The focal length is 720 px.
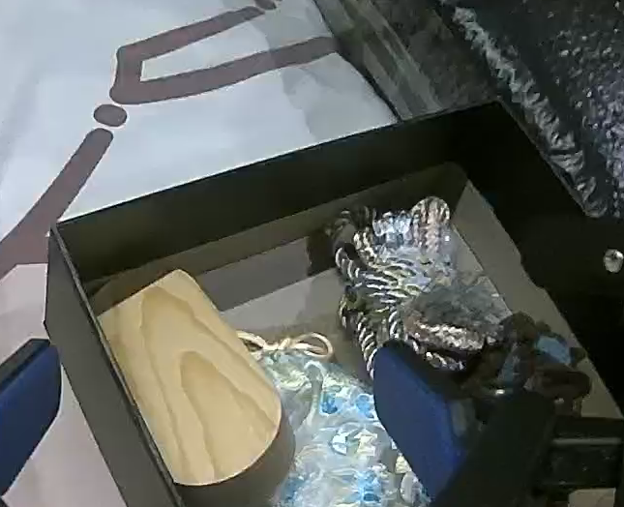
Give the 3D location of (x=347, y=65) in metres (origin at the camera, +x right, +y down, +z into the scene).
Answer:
(0.020, -0.099, 0.373)

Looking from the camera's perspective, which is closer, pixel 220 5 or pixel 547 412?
pixel 547 412

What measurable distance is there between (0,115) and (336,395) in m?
0.180

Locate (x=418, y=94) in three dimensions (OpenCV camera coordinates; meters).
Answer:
(0.053, -0.077, 0.345)

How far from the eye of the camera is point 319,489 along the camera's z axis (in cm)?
21.9

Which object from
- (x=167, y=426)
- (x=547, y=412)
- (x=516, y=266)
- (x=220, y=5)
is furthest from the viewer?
(x=220, y=5)

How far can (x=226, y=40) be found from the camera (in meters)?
0.346

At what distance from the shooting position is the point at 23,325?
245 millimetres

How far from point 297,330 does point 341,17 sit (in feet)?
0.592

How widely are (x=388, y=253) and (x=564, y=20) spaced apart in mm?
147

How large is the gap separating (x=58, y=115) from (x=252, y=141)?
87 mm

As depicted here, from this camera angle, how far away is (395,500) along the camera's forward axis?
226 mm

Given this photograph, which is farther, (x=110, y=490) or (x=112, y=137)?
(x=112, y=137)

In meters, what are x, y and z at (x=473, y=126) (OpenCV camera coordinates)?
(0.071, -0.054, 0.307)

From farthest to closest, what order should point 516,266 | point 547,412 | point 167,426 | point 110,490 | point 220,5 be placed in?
point 220,5
point 516,266
point 110,490
point 167,426
point 547,412

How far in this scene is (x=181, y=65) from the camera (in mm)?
328

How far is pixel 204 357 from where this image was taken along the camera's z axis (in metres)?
0.215

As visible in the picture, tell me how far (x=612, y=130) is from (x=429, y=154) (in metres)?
0.086

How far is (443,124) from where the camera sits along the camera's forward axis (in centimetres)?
29.3

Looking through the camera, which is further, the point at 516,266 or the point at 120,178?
the point at 516,266

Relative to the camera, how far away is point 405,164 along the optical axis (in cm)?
30.4

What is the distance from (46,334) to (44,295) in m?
0.016

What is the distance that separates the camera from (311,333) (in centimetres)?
28.6
